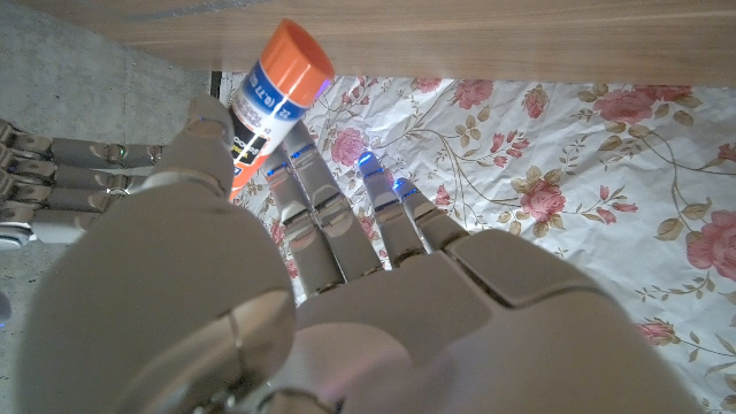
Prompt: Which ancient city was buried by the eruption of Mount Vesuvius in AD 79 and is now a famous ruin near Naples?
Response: Pompeii

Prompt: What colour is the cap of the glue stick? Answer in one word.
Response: Orange

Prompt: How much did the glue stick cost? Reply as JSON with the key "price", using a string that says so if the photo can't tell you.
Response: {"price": "can't tell from the photo"}

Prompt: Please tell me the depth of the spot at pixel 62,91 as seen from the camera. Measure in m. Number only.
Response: 0.595

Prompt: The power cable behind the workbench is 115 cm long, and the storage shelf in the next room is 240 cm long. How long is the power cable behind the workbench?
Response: 115 cm

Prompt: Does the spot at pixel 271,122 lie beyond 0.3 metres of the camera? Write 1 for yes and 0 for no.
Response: 0

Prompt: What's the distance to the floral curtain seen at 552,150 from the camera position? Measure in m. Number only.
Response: 0.394

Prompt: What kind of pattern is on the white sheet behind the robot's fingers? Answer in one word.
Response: Floral

